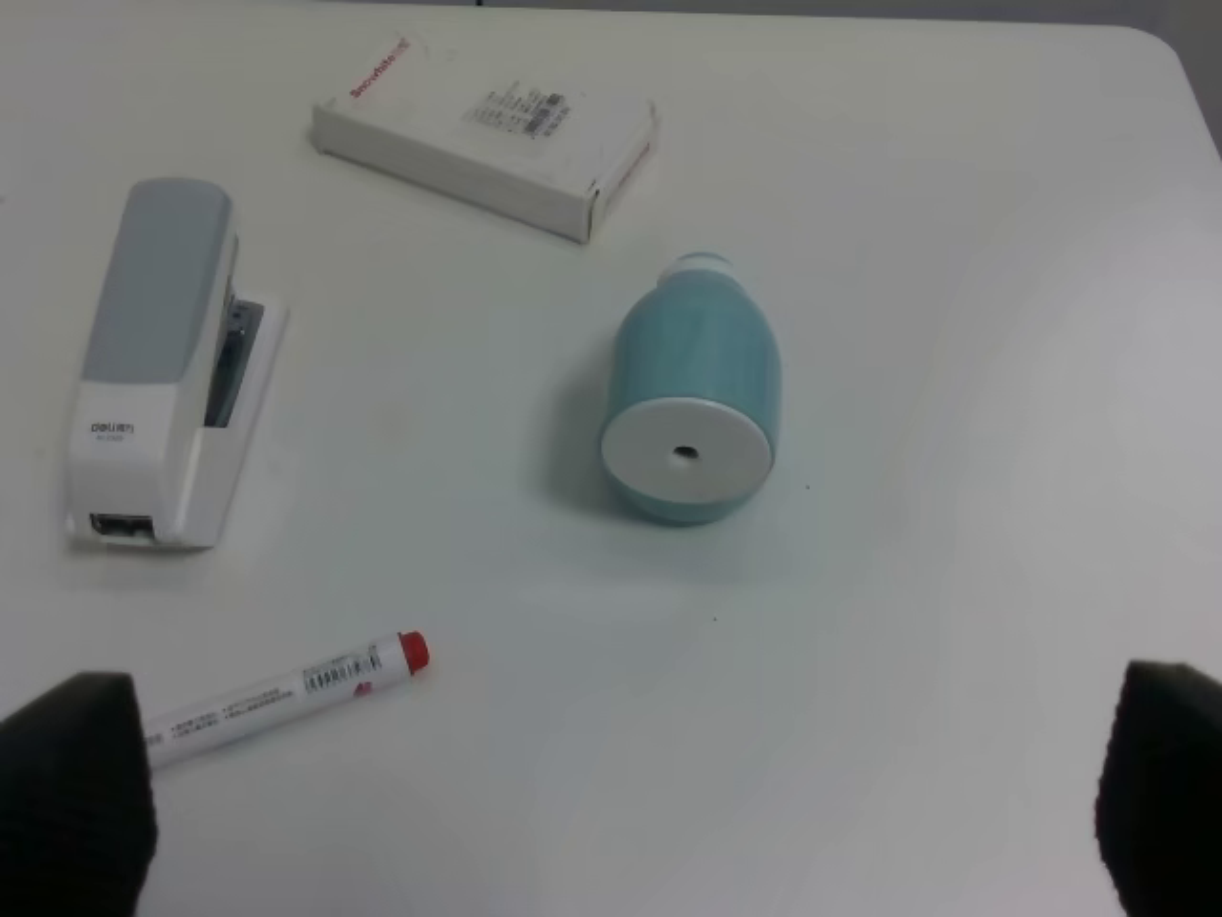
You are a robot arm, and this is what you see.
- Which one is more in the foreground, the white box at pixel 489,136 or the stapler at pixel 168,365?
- The stapler.
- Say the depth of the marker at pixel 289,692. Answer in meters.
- 0.396 meters.
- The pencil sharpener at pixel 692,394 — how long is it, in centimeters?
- 10.2 centimeters.
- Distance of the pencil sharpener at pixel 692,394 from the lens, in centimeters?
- 37.4 centimeters.
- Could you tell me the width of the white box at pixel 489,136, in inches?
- 2.6 inches.
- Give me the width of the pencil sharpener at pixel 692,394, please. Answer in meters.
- 0.060 meters.
